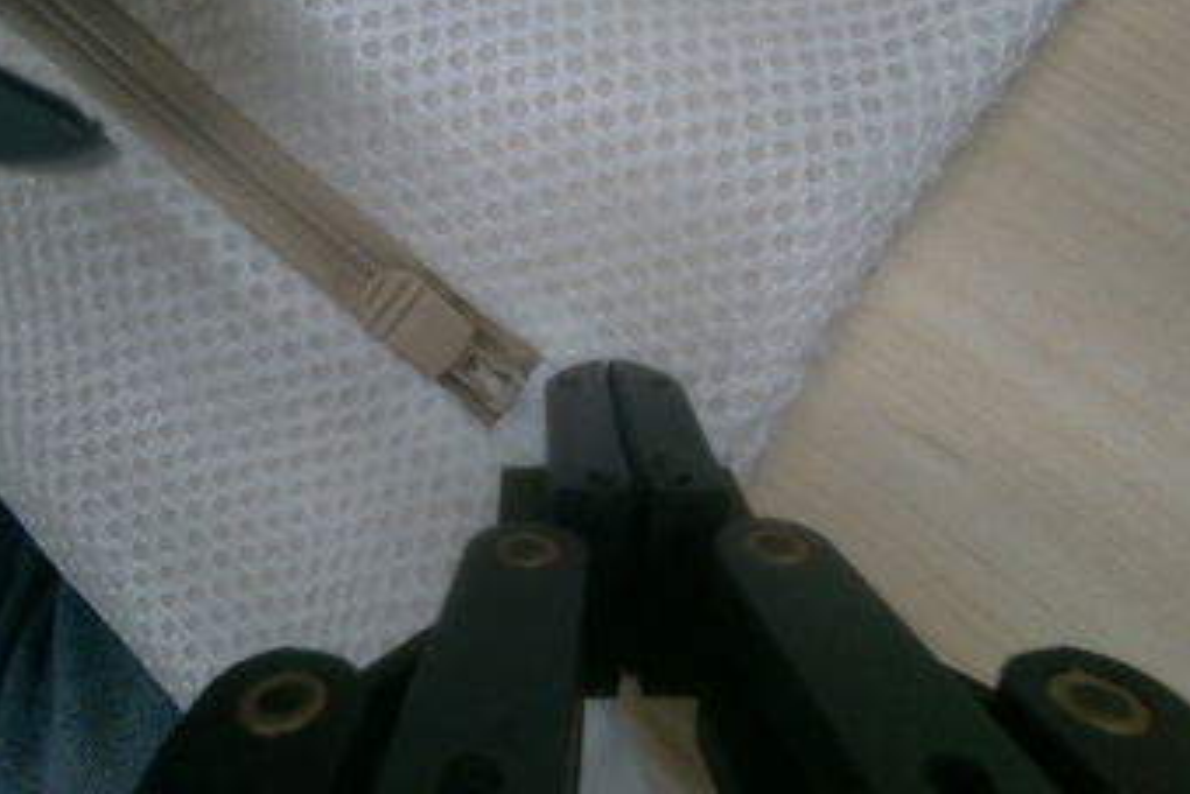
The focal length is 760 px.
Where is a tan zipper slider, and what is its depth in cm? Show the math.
Location: (411, 320)
Edges: (418, 370), (464, 317)
Size in pixels = √((464 - 418)² + (370 - 317)²) = 70 px
Real size ≈ 1.1 cm
Depth = focal length × real size / size in pixels = 760 × 1.1 / 70 = 11.9 cm
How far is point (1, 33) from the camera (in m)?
0.13
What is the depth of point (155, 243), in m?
0.12
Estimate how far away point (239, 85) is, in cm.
12.2
